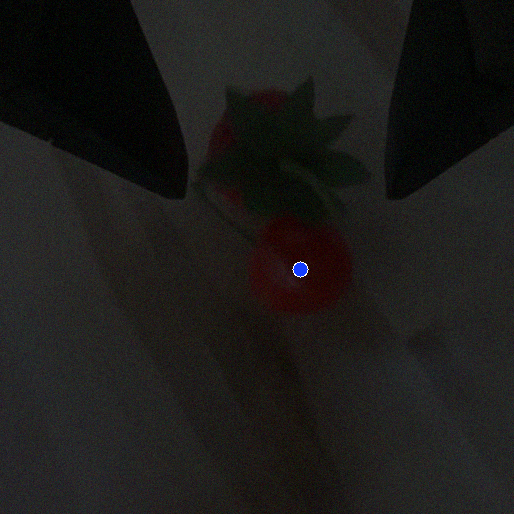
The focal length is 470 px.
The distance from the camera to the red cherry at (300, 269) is 11 centimeters.
